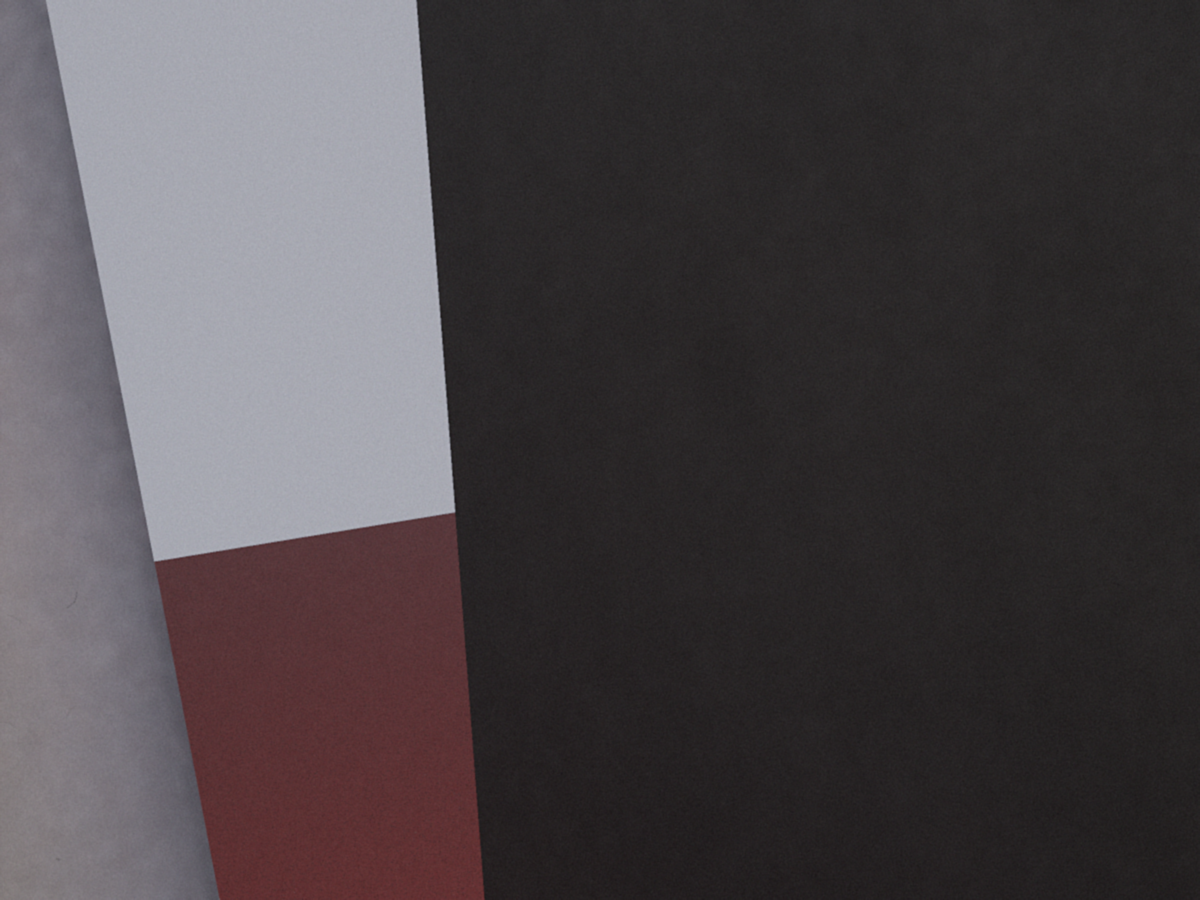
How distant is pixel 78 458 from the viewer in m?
0.398

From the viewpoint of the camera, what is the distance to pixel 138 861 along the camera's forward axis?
0.403 meters

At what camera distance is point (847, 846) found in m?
0.722

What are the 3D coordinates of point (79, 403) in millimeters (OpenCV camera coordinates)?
(-102, -9, 400)

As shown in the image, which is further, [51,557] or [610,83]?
[610,83]

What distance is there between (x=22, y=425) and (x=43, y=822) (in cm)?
7.7

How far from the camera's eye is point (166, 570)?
200.45 inches

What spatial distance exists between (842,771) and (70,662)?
1.250 feet

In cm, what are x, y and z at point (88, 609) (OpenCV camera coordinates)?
(-10.0, 3.1, 39.8)

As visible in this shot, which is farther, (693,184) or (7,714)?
(693,184)

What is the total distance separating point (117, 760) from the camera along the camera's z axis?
40.0cm

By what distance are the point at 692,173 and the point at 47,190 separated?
0.388 metres

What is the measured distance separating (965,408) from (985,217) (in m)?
0.060

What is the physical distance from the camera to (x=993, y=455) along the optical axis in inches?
24.28

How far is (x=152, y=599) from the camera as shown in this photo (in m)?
0.416

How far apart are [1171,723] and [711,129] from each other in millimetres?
285

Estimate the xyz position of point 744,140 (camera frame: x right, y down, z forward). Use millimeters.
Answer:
(51, -109, 719)

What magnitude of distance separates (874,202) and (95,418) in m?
0.322

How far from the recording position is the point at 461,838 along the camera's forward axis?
3.162 metres

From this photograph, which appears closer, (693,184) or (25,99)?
(25,99)

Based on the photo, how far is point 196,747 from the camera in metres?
3.687
